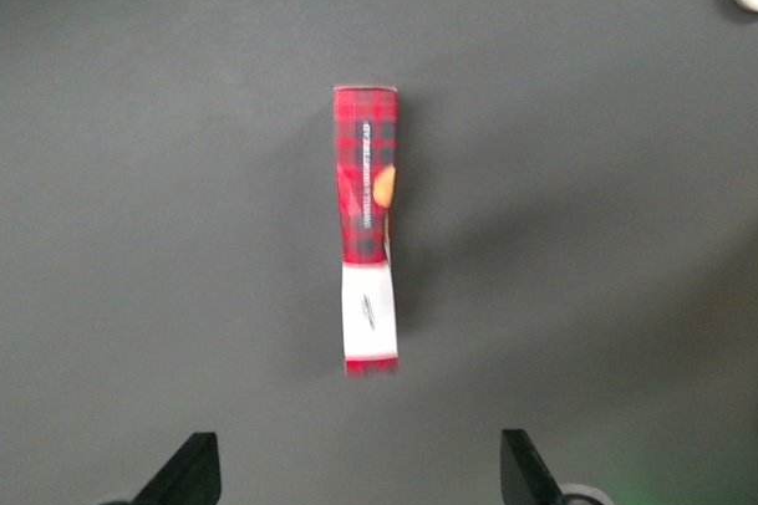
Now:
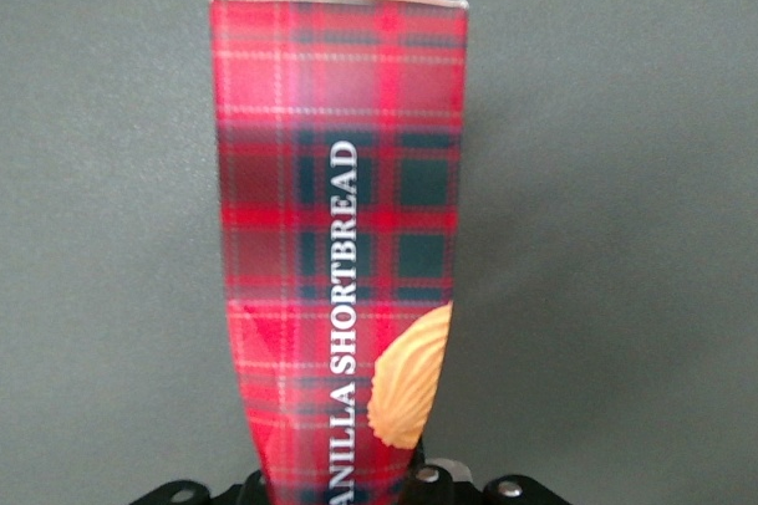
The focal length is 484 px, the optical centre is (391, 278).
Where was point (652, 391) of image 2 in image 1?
[485, 230]
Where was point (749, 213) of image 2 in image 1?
[527, 152]
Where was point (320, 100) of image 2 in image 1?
[360, 110]
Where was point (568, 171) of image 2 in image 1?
[450, 129]
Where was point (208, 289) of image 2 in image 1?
[295, 171]
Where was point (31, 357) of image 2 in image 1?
[216, 197]
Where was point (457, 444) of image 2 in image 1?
[399, 249]
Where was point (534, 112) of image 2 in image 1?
[436, 103]
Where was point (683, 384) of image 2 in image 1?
[499, 228]
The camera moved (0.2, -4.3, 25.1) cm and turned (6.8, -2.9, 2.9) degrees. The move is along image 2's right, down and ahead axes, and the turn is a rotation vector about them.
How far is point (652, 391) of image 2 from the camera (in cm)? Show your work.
Same point in image 1: (485, 230)
Lens distortion: small
Corrected for the turn = (485, 230) rotated by (-6.8, 2.9, -2.9) degrees = (509, 282)
Parallax in x = 509 - 652 = -143 px
Pixels from centre = 509 - 391 = 118 px
Depth = (focal length * move right - pixels from centre * move ahead) / parallax = (484 * 0.2 - 118 * 25.1) / (-143) = (96.8 - 2961.8) / (-143) = -2865 / (-143) = 20.0 cm
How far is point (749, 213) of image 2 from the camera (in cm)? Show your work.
Same point in image 1: (527, 152)
Lens distortion: small
Corrected for the turn = (527, 152) rotated by (-6.8, 2.9, -2.9) degrees = (545, 203)
Parallax in x = 545 - 749 = -204 px
Pixels from centre = 545 - 391 = 154 px
Depth = (focal length * move right - pixels from centre * move ahead) / parallax = (484 * 0.2 - 154 * 25.1) / (-204) = (96.8 - 3865.4) / (-204) = -3768.6 / (-204) = 18.5 cm
